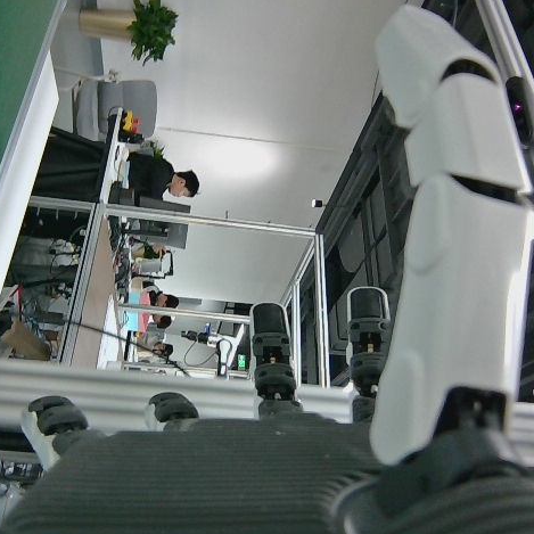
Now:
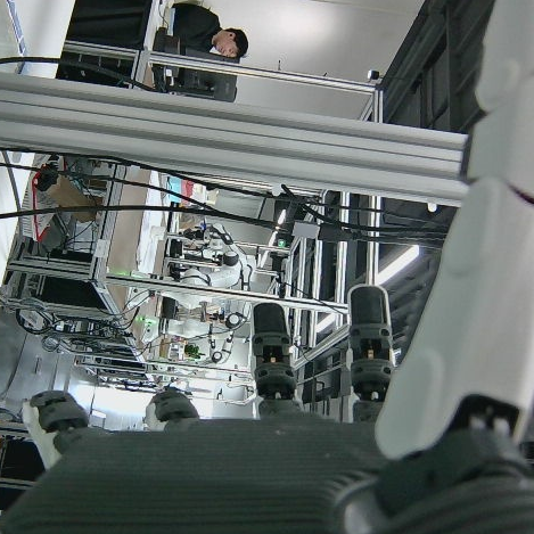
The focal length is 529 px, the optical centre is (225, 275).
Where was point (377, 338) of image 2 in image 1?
on the gripper
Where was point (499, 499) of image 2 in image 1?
on the gripper
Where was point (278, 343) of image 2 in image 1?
on the gripper
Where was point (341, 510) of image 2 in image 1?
on the gripper
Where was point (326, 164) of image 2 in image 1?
hidden
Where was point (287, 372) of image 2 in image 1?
on the gripper
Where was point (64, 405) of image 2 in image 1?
on the gripper
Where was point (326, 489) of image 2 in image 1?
on the gripper
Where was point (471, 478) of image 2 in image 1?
on the gripper
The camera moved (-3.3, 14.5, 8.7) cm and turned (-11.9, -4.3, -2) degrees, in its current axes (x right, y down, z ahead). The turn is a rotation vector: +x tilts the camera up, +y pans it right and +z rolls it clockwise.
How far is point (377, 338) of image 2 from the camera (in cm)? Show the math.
Same point in image 1: it moves with the camera, so can't triangulate
Estimated depth ≈ 23.2 cm
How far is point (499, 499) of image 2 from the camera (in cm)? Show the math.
Same point in image 1: it moves with the camera, so can't triangulate
Estimated depth ≈ 8.1 cm
